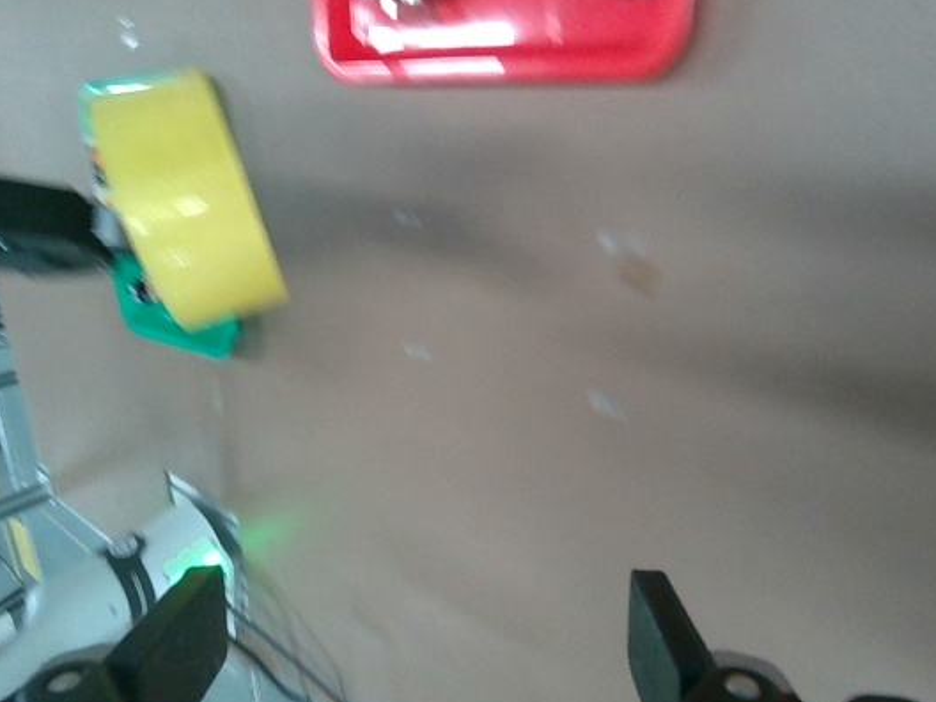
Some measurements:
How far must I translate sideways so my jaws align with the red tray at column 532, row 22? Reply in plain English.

Best guess: 5.2 centimetres to the right.

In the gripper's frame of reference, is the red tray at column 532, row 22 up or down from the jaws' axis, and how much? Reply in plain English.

The red tray at column 532, row 22 is 24.5 centimetres up.

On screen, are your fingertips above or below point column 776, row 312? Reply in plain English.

The fingertips appear below point column 776, row 312 in the photo.

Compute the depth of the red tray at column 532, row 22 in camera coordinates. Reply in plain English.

I'd say 49.2 centimetres.

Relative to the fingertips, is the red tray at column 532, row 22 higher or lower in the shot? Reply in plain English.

In the shot, the red tray at column 532, row 22 appears higher than the fingertips.

